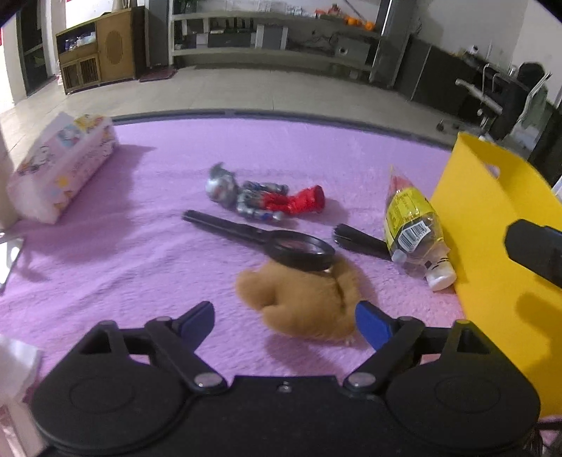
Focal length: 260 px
camera proximity the surface at (x=288, y=47) vs the surface at (x=463, y=199) ... surface at (x=463, y=199)
Euclidean the surface at (x=388, y=48)–the surface at (x=308, y=31) (m) ... 0.68
the surface at (x=261, y=99) distance from viewpoint (m) ... 1.38
nearest pick (the surface at (x=308, y=31), the surface at (x=214, y=251)) ... surface at (x=214, y=251)
the surface at (x=388, y=48) distance to camera (m) ... 1.61
the surface at (x=463, y=199) / the surface at (x=482, y=327) distance (m) ... 0.13
camera range to the surface at (x=482, y=327) (m) ... 0.18
